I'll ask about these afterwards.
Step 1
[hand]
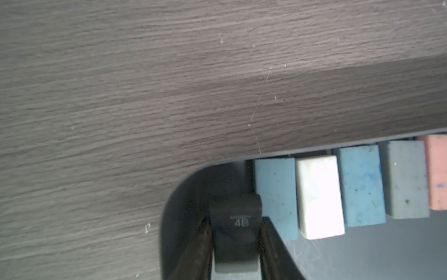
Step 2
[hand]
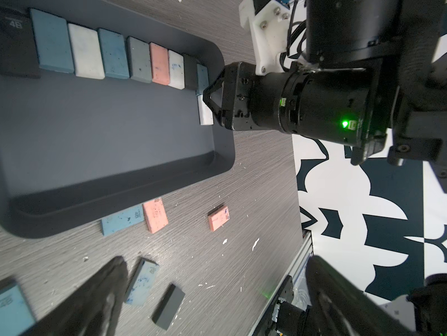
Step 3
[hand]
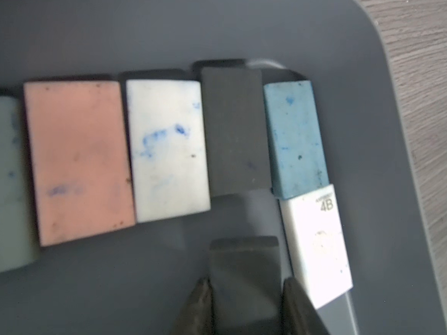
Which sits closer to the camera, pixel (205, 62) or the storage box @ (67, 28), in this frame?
The storage box @ (67, 28).

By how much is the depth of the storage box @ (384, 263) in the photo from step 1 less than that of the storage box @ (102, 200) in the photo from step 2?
7.7 centimeters.

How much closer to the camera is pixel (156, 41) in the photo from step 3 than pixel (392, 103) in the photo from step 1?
2.8 centimeters.

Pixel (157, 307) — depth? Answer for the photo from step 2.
25.1 centimeters.

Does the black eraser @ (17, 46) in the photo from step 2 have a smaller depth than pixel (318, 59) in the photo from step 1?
No.

